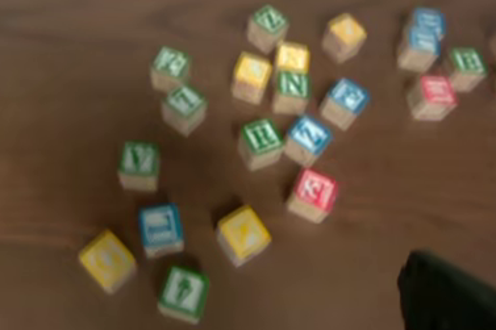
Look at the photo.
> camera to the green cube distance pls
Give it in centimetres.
31.2 centimetres
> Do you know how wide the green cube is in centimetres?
3.1 centimetres
